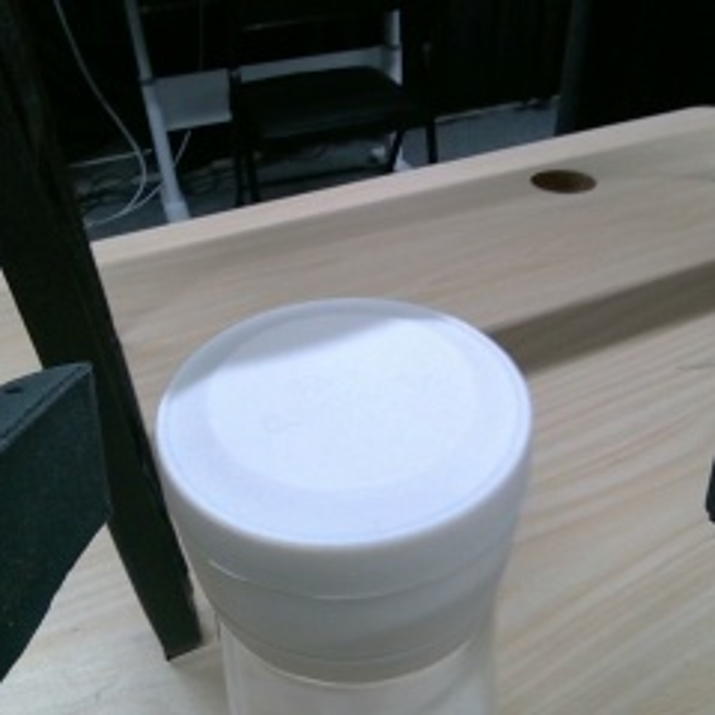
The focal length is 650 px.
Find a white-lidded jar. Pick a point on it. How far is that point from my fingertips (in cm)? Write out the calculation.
Where the fingertips would meet: at (402, 400), depth ≈ 11.4 cm
White-lidded jar: at (347, 415), depth ≈ 9.4 cm
Ahead = object depth − fingertip depth = 9.4 − 11.4 = -2.0 cm
Right of the fingertips ≈ -1.0 cm
Down from the fingertips ≈ 0.1 cm
Total distance = √(ahead² + right² + down²) = √((-2.0)² + (-1.0)² + 0.1²) = 2.2 cm
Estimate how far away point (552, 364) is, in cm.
32.1
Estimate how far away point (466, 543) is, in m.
0.083
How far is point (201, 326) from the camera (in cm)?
36.7
